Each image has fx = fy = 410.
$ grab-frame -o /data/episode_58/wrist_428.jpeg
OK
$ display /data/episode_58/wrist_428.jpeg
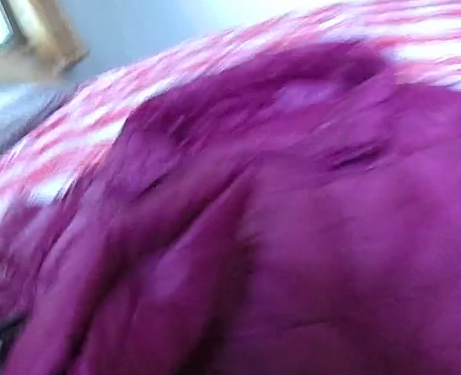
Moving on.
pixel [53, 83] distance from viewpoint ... 1.653 metres
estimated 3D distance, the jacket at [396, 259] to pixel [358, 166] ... 0.081 metres
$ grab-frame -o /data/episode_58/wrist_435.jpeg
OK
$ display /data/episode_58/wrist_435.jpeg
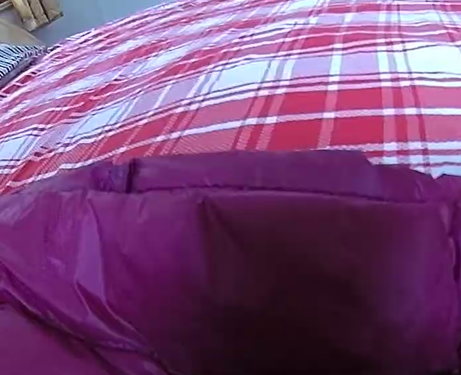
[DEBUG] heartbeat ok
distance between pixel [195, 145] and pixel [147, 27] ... 0.692 metres
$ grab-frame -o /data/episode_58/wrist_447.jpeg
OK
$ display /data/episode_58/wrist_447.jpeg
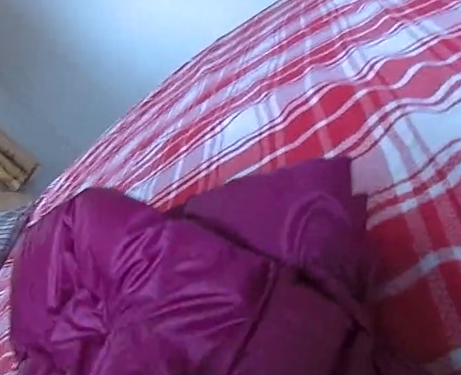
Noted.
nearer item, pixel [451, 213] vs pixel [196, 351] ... pixel [196, 351]
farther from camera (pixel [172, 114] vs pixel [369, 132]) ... pixel [172, 114]
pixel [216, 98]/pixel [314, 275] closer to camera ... pixel [314, 275]
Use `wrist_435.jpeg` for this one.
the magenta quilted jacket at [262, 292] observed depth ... 0.112 metres
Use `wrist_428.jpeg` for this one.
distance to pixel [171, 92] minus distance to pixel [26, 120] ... -0.875 metres
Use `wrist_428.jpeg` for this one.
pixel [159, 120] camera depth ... 0.365 metres
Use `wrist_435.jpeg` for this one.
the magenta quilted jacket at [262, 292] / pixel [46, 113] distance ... 0.529 metres
